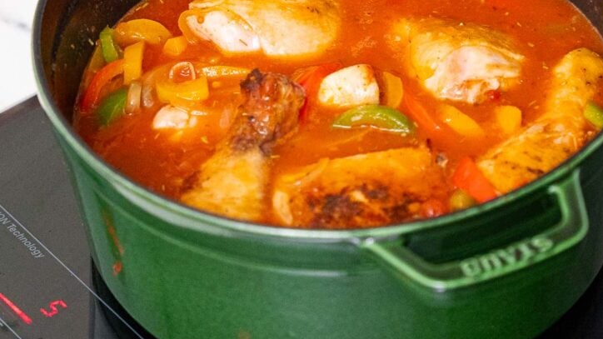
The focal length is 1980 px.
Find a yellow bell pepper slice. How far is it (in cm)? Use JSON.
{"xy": [142, 32], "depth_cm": 97.3}
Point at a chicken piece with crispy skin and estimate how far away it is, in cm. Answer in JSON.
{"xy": [361, 190], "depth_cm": 84.1}
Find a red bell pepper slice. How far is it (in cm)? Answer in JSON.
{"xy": [313, 82], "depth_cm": 93.4}
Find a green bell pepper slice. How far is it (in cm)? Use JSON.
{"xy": [375, 119], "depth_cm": 91.3}
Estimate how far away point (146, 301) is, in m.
0.835
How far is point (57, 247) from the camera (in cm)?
92.7
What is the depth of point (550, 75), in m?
0.942
